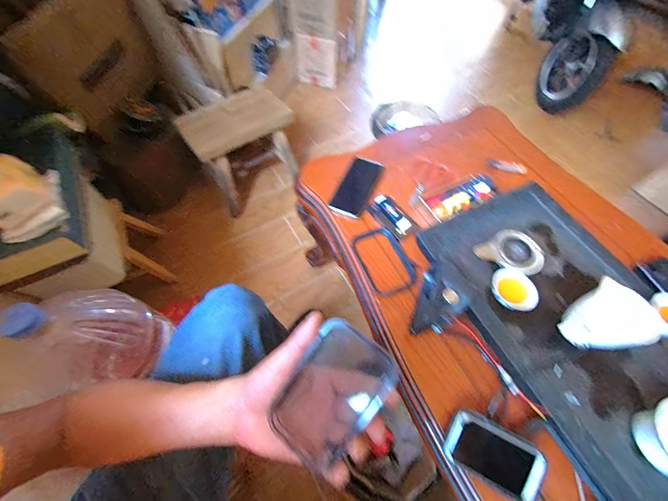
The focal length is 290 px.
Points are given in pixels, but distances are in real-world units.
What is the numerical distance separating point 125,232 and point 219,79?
64.7 cm

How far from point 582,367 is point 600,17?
1.56 meters

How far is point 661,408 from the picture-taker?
13.64 inches

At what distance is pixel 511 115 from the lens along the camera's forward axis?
1.52 meters

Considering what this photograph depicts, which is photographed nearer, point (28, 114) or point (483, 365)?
point (483, 365)

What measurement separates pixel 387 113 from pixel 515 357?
42.02 inches

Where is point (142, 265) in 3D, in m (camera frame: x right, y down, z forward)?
(-0.618, 0.049, 0.930)

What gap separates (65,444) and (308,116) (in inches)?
67.10

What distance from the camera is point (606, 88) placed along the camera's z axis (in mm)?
1571

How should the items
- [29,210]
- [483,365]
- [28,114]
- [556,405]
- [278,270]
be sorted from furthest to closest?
[278,270] → [28,114] → [29,210] → [483,365] → [556,405]

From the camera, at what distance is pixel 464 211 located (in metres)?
0.56

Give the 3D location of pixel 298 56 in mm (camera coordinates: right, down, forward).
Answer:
(-184, -1003, 1488)

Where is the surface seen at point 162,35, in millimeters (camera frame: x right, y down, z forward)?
(-534, -669, 894)

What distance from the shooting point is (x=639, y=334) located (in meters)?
0.38

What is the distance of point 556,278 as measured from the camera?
0.51 m

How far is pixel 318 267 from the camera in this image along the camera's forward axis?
3.554 ft

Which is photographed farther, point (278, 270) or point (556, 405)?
point (278, 270)

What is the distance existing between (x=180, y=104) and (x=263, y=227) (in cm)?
53.8

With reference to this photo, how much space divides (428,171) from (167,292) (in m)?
0.94

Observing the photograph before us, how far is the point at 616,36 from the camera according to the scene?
1.16 m

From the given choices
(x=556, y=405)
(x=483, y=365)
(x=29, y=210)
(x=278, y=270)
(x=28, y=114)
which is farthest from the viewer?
(x=278, y=270)

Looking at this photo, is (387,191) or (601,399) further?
(387,191)

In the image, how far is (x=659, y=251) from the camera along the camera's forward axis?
555 millimetres
